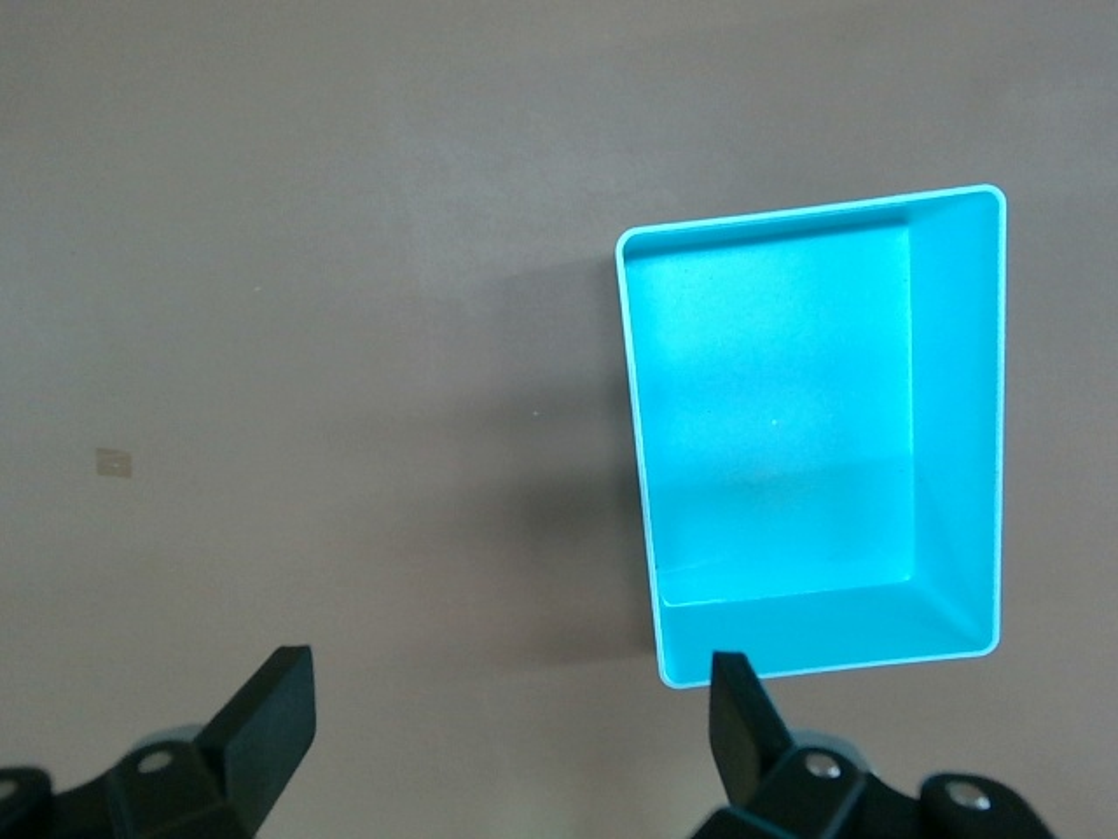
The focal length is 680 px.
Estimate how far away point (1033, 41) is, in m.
0.481
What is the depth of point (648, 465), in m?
0.549
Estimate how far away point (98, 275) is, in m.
0.525
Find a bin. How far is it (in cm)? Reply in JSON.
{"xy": [814, 437], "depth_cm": 54.2}
